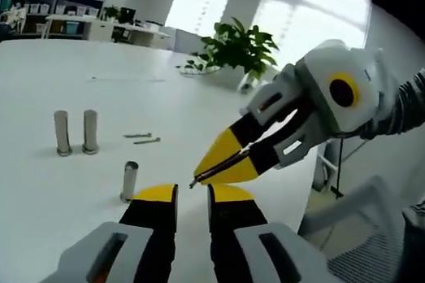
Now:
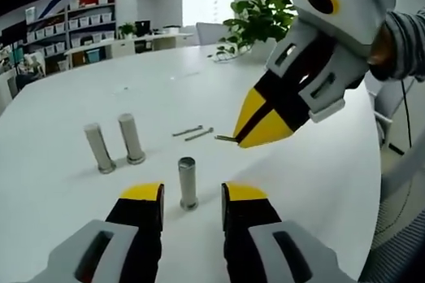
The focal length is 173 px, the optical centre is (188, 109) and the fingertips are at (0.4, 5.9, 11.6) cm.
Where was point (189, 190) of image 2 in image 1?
[129, 188]
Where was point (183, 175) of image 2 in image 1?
[127, 175]
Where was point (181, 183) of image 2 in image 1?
[124, 180]
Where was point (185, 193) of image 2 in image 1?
[126, 189]
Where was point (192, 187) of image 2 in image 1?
[132, 186]
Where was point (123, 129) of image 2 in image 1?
[86, 121]
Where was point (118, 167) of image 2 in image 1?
[73, 152]
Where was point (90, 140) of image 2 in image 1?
[57, 124]
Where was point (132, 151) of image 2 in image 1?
[88, 142]
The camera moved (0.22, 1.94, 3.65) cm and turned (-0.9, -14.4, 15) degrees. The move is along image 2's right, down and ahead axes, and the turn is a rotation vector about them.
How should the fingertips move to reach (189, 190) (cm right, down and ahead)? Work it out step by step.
In image 1: (129, 188)
Lens distortion: too large to triangulate
Depth by eye: about 13.9 cm
Right of the camera: about 0.0 cm
Down from the camera: about 7.1 cm
Offset = (right, down, depth) - fingertips = (0.0, 7.1, 13.9) - (0.4, 5.9, 11.6) = (-0.4, 1.2, 2.3) cm
Between the fingers? no
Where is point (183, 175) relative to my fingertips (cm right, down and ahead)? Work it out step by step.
In image 1: (127, 175)
Lens distortion: too large to triangulate
Depth by eye: about 12.9 cm
Right of the camera: about -0.4 cm
Down from the camera: about 5.2 cm
Offset = (right, down, depth) - fingertips = (-0.4, 5.2, 12.9) - (0.4, 5.9, 11.6) = (-0.8, -0.7, 1.3) cm
Between the fingers? maybe
